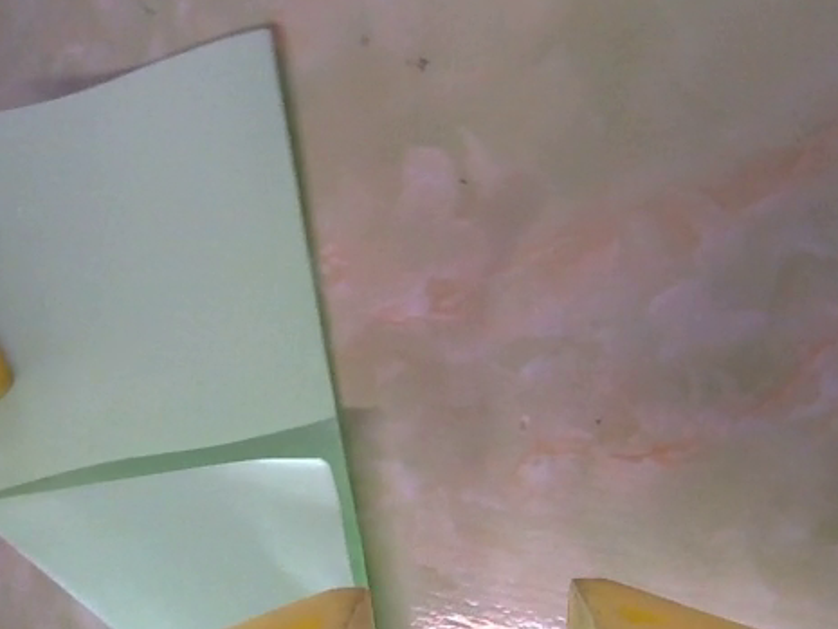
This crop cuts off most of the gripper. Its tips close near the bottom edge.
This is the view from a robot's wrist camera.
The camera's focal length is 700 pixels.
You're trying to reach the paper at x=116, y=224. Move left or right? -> left
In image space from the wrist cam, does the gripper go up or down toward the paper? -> up
